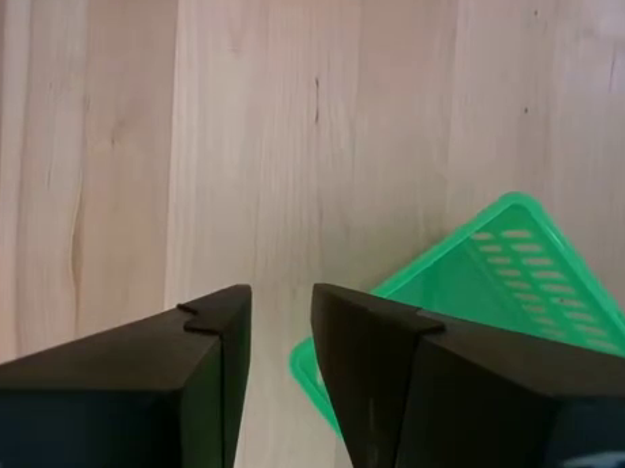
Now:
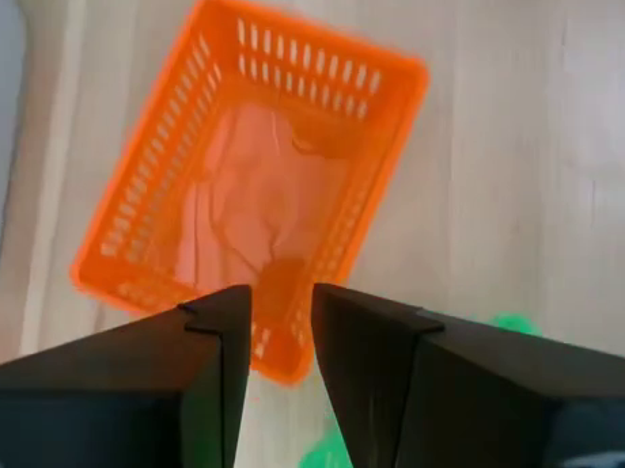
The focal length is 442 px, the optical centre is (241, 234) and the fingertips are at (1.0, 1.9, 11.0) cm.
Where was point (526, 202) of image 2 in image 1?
[537, 82]
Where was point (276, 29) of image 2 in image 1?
out of view
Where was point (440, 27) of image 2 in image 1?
out of view
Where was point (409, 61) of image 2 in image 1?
out of view
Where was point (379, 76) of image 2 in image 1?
out of view
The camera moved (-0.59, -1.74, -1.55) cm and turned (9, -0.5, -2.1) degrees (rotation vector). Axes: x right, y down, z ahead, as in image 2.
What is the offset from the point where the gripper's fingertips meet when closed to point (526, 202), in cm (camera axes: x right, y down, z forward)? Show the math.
Match in image 1: (537, 82)
Lens distortion: small
Without the rotation = (537, 82) rotated by (-9, 0.5, 2.1) degrees = (535, 166)
Parallax in y = 166 - 202 = -36 px
Pixels from centre = 166 - 234 = -68 px
Depth = (focal length × move down - pixels from centre × move ahead) / parallax = (442 × (-1.74) - (-68) × (-1.55)) / (-36) = (-769.08 - 105.4) / (-36) = -874.48 / (-36) = 24.3 cm
Right of the camera ≈ 15.9 cm
Down from the camera ≈ -1.7 cm
From the fingertips = (right, down, depth) - fingertips = (15.9, -1.7, 24.3) - (1.0, 1.9, 11.0) = (14.9, -3.6, 13.3) cm
Would closing now pinch that exact spot? no
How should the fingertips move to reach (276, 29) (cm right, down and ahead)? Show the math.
Match in image 1: out of view, so can't triangulate
Depth by eye ≈ 20.8 cm
Right of the camera = (x - centre x) × depth / focal length = (276 - 241) × 20.8 / 442 = 1.6 cm
Down from the camera = (y - centre y) × depth / focal length = (29 - 234) × 20.8 / 442 = -9.6 cm
From the fingertips = (right, down, depth) - fingertips = (1.6, -9.6, 20.8) - (1.0, 1.9, 11.0) = (0.6, -11.5, 9.8) cm
Would closing now pinch that exact spot? no
